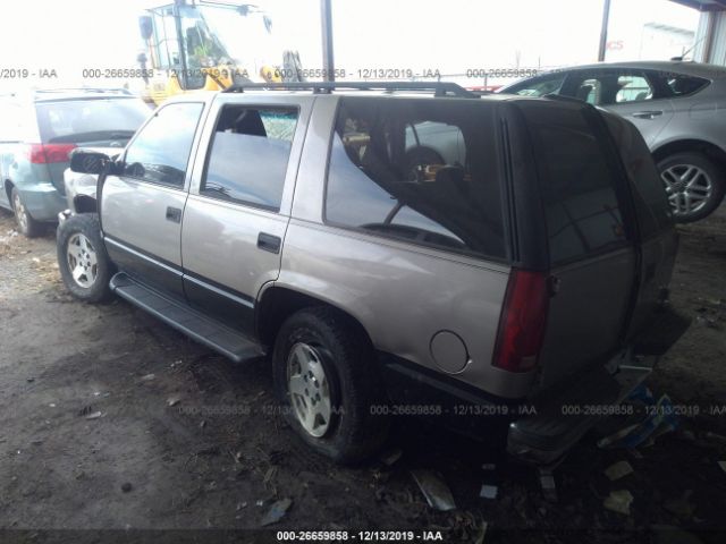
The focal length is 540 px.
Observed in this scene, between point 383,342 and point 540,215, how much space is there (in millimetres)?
839

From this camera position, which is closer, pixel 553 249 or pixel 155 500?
pixel 553 249

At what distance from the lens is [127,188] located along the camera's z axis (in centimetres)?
389

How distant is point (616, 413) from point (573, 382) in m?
0.71

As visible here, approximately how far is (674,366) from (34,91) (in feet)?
24.1

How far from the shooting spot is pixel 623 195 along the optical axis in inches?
100

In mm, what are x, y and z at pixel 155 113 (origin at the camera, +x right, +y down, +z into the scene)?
(-1489, -1138, 3895)

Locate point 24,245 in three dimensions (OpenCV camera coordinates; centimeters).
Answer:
(-417, -33, 666)

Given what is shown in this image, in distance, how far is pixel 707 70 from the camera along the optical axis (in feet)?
20.0

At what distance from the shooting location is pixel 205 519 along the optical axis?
2408 millimetres

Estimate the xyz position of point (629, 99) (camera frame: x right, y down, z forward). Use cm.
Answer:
(322, -210, 656)

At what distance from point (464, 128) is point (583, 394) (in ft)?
3.97

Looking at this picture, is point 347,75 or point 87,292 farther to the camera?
point 347,75

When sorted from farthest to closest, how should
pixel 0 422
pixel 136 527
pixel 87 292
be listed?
pixel 87 292, pixel 0 422, pixel 136 527

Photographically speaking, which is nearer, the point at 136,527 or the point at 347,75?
the point at 136,527

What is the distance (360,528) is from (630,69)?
6304mm

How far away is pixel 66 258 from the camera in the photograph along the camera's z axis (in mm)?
4867

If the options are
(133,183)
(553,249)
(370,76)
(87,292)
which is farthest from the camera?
(370,76)

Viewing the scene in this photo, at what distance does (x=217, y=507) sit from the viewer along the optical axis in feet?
8.14

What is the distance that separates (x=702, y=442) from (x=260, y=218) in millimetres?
2649

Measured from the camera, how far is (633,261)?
245 centimetres

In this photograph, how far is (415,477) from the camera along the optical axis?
8.68 ft

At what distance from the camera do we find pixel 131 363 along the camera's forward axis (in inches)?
149
